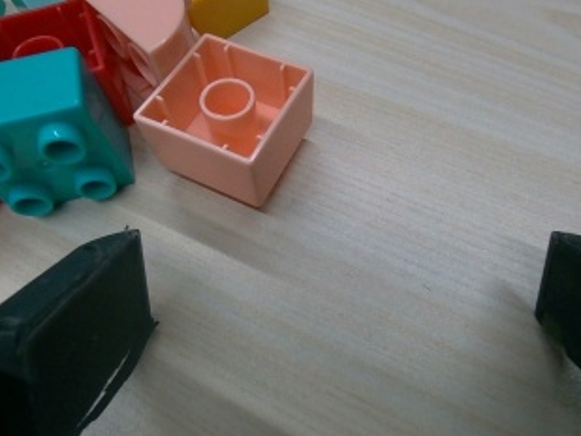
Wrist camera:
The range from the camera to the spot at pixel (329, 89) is 13 centimeters.
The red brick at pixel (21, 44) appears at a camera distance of 12 centimeters.
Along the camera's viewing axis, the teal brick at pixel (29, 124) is 9 centimeters out.
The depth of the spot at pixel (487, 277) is 10 centimeters.
